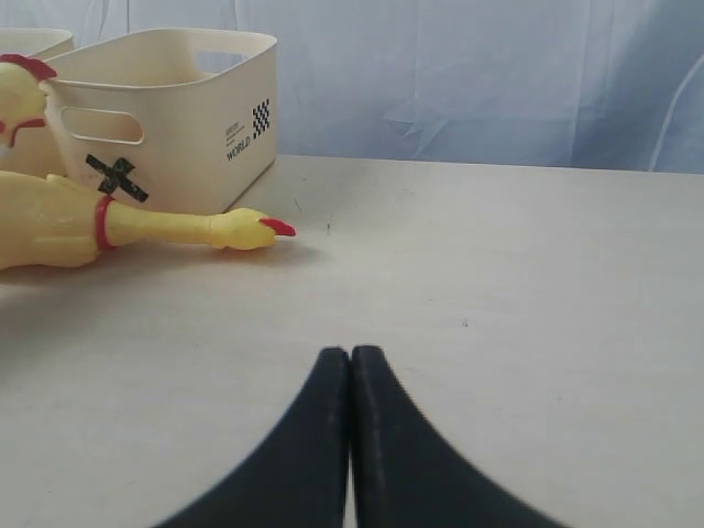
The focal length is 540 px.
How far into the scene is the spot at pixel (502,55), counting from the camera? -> 72.4 centimetres
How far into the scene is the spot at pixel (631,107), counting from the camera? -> 73.7 centimetres
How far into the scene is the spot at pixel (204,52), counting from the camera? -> 68.8 centimetres
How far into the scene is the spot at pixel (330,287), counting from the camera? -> 46.0 centimetres
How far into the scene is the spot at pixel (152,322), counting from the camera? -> 42.0 centimetres
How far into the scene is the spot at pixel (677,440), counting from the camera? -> 33.1 centimetres
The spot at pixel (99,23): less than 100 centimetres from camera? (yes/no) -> yes
